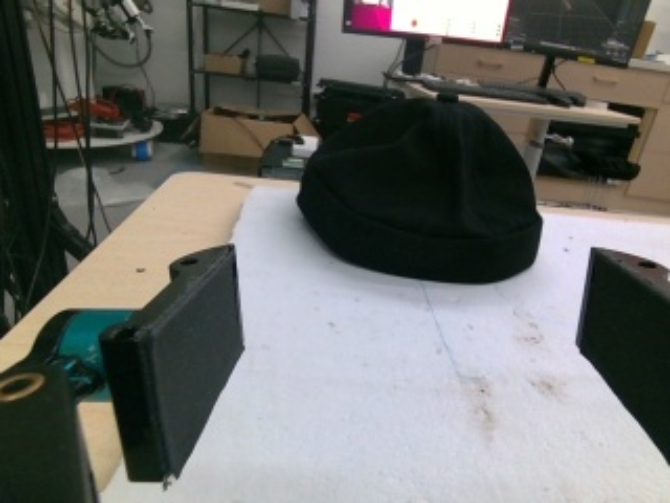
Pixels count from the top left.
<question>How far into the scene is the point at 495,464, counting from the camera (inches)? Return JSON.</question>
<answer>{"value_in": 7}</answer>
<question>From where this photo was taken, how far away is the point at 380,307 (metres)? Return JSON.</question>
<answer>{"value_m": 0.27}</answer>
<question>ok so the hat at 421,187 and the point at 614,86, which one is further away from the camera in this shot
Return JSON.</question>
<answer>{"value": "point at 614,86"}</answer>
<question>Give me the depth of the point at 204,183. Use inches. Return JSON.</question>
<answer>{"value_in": 19}</answer>
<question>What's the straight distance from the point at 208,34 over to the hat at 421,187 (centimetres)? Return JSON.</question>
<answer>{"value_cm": 323}</answer>
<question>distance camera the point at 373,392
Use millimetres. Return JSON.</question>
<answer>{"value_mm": 205}</answer>
